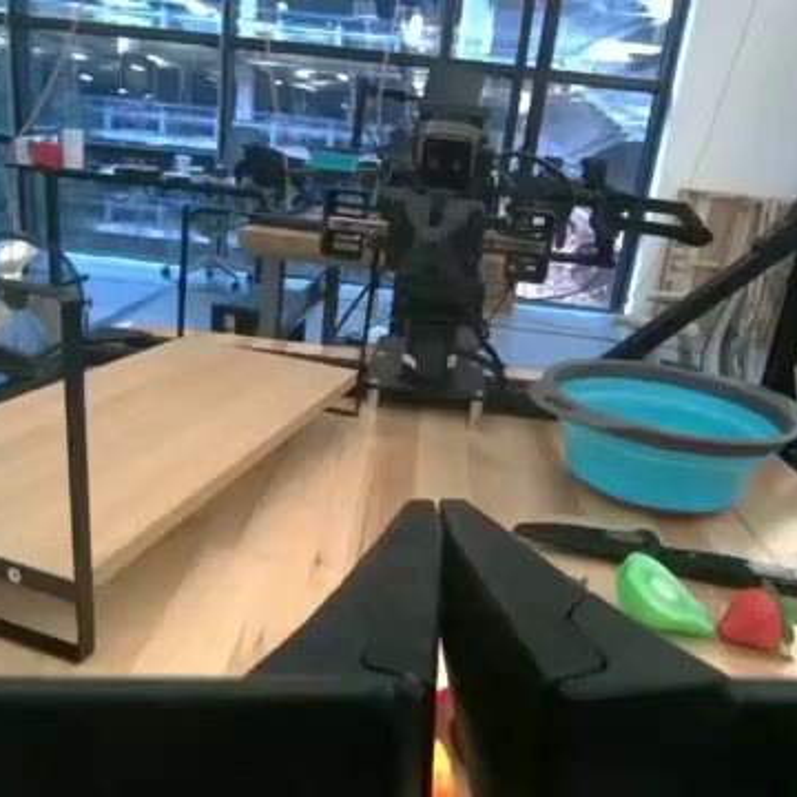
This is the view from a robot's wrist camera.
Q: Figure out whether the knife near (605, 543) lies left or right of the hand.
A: right
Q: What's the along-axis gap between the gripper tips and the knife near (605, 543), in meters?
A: 0.338
